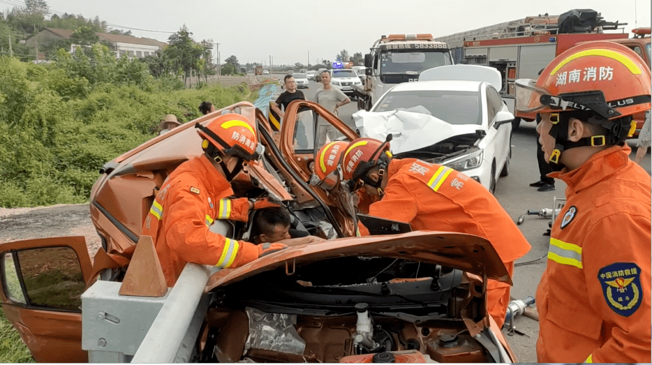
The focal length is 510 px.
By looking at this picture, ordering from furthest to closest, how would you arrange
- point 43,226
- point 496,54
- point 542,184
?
point 496,54
point 542,184
point 43,226

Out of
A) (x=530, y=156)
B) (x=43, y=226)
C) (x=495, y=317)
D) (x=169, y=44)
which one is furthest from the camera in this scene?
(x=169, y=44)

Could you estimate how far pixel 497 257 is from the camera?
184 centimetres

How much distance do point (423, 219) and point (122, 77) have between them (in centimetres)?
1822

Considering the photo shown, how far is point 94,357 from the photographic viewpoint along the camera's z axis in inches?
72.7

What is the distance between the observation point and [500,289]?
2793mm

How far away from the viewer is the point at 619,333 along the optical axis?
1396mm

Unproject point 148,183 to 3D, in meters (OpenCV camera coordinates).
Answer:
(-1.16, 0.01, 3.32)

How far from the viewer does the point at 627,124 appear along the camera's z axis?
1.64 meters

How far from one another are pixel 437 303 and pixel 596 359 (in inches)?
32.4

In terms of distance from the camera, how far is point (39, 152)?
9148 millimetres

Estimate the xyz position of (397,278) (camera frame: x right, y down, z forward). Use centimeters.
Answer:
(35, 47, 250)

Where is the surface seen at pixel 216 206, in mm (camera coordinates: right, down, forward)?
(-653, 146, 3025)

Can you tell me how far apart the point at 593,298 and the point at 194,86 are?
95.2 feet

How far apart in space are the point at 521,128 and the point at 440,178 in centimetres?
1340

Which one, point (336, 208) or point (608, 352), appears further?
point (336, 208)

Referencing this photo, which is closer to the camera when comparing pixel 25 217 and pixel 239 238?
pixel 239 238

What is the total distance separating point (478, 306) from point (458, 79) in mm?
10817

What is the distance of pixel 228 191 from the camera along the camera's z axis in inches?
124

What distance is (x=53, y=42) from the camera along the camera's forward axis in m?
27.0

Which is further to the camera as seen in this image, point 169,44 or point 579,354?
point 169,44

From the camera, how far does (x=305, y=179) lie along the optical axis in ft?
15.4

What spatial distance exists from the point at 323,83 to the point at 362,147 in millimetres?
7474
